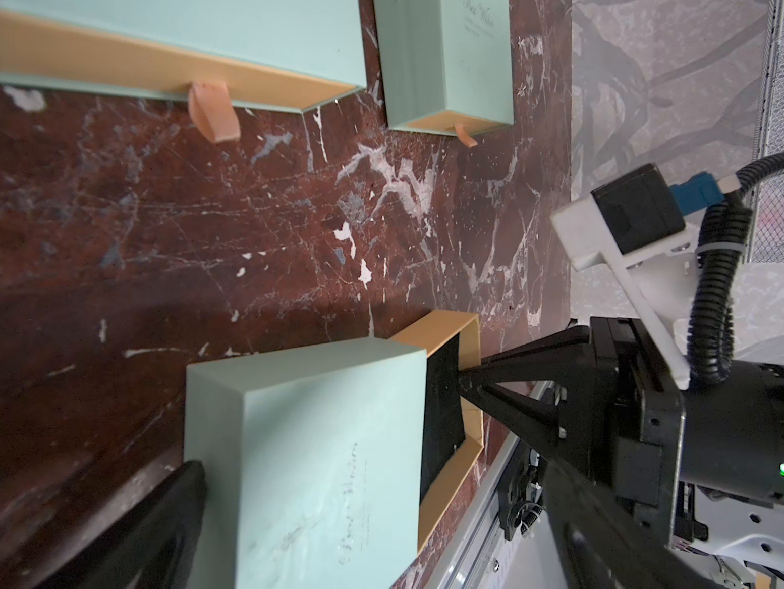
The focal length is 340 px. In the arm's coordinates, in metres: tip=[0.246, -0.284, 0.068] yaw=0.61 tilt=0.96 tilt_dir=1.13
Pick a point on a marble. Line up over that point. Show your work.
Marble: at (105, 251)
Going straight down, the gripper lands at: (335, 458)
Gap right in the picture ≈ -0.046 m
Gap up in the picture ≈ 0.059 m
Picture right, in the arm's axes = (cos(yaw), sin(yaw)) = (cos(0.61), sin(0.61)) = (0.820, 0.573)
Picture up, in the arm's axes = (-sin(yaw), cos(yaw)) = (-0.573, 0.820)
Move = gap right × picture right + gap up × picture up = -0.046 × (0.820, 0.573) + 0.059 × (-0.573, 0.820) = (-0.072, 0.022) m
Goal = tip + move = (0.246, -0.284) + (-0.072, 0.022) = (0.174, -0.262) m
Length of the move = √((-0.072)² + 0.022²) = 0.075 m
Lined up before the move (within 0.02 m)? 0.075 ≥ 0.02, so no
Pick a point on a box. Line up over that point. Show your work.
Box: at (441, 23)
Going straight down, the gripper lands at: (335, 458)
Gap right in the picture ≈ 0.068 m
Gap up in the picture ≈ 0.155 m
Picture right, in the arm's axes = (cos(yaw), sin(yaw)) = (cos(0.61), sin(0.61)) = (0.820, 0.573)
Picture up, in the arm's axes = (-sin(yaw), cos(yaw)) = (-0.573, 0.820)
Move = gap right × picture right + gap up × picture up = 0.068 × (0.820, 0.573) + 0.155 × (-0.573, 0.820) = (-0.033, 0.166) m
Goal = tip + move = (0.246, -0.284) + (-0.033, 0.166) = (0.213, -0.118) m
Length of the move = √((-0.033)² + 0.166²) = 0.169 m
Lined up before the move (within 0.02 m)? 0.169 ≥ 0.02, so no
